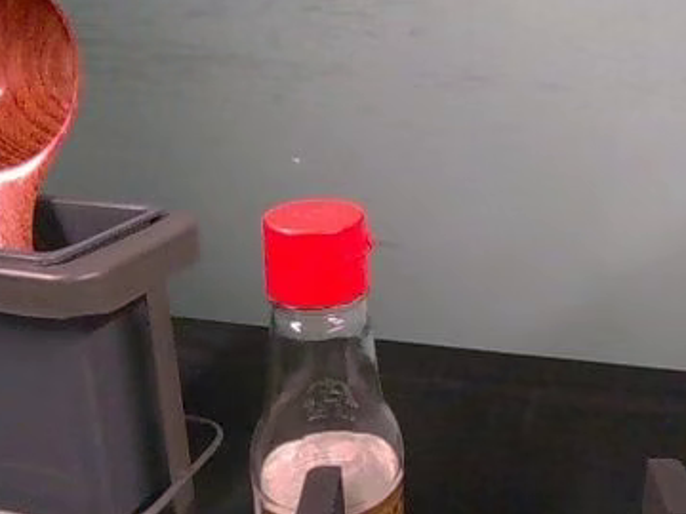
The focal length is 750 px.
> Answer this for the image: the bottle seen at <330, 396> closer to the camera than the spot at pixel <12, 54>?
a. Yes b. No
a.
